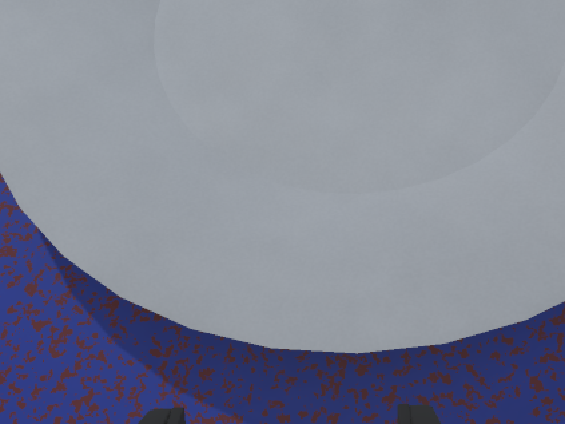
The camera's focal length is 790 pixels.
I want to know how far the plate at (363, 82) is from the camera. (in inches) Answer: Around 8.6 in.
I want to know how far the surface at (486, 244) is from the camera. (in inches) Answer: Around 7.1 in.
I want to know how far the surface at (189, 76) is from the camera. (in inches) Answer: Around 9.0 in.
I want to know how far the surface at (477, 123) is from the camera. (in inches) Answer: Around 8.1 in.
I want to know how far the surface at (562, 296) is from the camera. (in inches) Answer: Around 6.6 in.
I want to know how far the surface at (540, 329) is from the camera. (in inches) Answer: Around 7.2 in.
